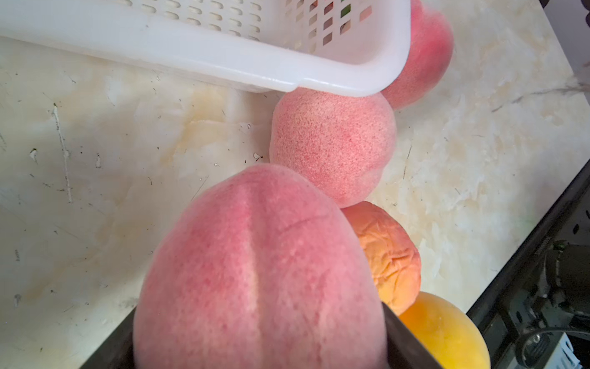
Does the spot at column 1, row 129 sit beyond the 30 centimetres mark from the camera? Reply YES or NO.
NO.
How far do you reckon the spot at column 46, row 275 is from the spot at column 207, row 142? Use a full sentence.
distance from the spot at column 46, row 275 to the spot at column 207, row 142 is roughly 11.9 centimetres
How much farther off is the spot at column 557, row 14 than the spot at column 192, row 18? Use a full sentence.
Taking the spot at column 192, row 18 as the reference, the spot at column 557, row 14 is farther away by 31.3 centimetres.
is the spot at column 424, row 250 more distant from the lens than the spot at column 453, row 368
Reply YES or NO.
YES.
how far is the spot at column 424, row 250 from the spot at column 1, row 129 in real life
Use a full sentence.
distance from the spot at column 1, row 129 to the spot at column 424, row 250 is roughly 33.0 centimetres
